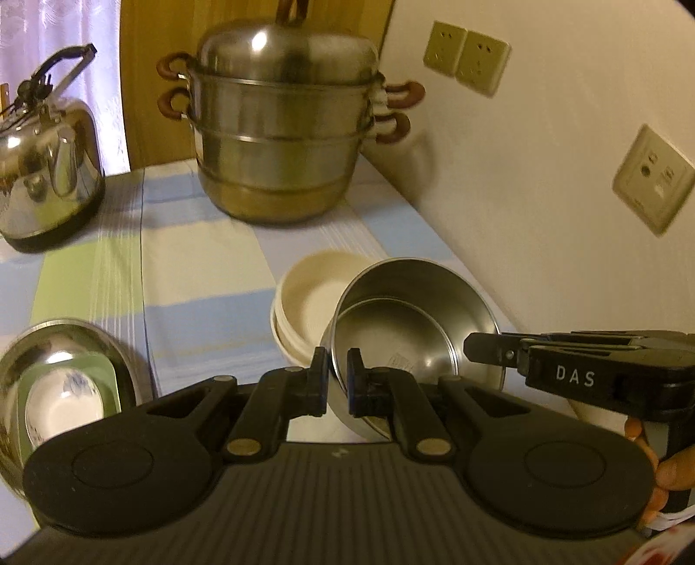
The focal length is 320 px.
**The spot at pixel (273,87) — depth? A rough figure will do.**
31 centimetres

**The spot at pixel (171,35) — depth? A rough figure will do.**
37 centimetres

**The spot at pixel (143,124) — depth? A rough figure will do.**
47 centimetres

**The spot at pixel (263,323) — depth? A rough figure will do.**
36 centimetres

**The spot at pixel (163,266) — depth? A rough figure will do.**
38 centimetres

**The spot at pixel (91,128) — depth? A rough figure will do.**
36 centimetres

